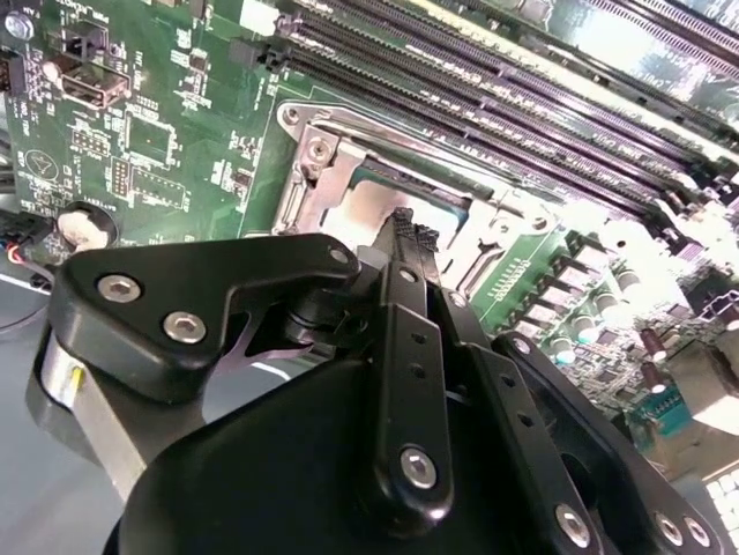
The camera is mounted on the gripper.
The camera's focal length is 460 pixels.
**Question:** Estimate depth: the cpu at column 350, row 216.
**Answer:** Somewhere near 16.5cm.

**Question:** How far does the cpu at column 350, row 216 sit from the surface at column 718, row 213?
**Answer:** My estimate is 11.6cm.

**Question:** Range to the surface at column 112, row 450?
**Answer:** About 6.7cm from the camera.

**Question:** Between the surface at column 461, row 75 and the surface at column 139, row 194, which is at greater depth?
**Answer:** The surface at column 139, row 194 lies farther out.

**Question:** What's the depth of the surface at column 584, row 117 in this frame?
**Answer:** The camera is 13.8cm from the surface at column 584, row 117.

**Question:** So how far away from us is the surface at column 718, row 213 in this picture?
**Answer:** 13.8cm, roughly.

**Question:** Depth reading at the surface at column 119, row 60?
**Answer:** It's 14.5cm away.

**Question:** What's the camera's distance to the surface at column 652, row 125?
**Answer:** About 13.7cm.

